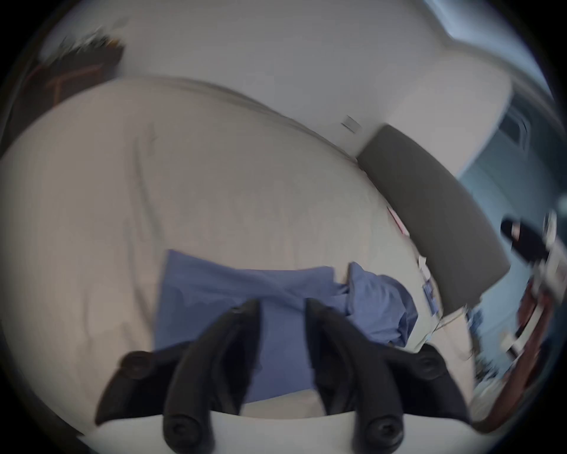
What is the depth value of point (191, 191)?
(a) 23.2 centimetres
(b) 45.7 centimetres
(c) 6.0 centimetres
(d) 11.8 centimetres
a
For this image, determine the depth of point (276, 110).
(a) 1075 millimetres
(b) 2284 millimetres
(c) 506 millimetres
a
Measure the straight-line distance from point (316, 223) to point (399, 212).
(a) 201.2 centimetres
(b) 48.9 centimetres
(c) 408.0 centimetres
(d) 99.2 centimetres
d
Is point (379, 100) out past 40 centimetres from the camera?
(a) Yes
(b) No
a
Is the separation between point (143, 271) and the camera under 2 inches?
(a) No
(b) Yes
a
